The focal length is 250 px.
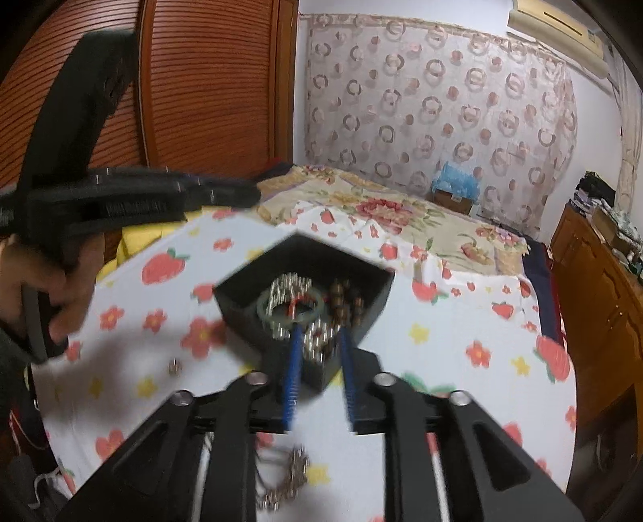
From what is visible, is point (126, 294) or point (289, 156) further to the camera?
point (289, 156)

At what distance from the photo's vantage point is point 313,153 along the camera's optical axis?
7.120 ft

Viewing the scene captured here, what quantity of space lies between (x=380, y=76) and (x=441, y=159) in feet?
2.712

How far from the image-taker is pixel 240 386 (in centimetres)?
7.1

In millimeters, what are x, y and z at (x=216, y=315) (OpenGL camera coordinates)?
(-118, -50, -263)

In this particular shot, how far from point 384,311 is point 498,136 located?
1.921 meters

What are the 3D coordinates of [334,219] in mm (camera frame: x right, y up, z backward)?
(58, 205, -975)

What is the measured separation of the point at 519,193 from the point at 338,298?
1983mm

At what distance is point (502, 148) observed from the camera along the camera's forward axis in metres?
1.308

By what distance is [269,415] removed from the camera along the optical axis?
6.4cm

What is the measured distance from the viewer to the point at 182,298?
279 mm

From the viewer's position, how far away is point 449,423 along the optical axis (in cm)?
5.8

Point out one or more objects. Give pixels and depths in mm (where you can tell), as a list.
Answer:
- bench (461, 333): 247 mm
- necklaces (291, 286)
- black box (373, 288)

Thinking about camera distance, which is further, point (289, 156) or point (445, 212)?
point (289, 156)

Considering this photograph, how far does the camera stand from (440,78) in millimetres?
1256

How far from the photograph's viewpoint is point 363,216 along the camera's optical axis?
3.474 ft

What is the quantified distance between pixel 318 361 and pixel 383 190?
128.3cm

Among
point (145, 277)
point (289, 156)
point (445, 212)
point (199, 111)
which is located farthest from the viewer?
point (289, 156)
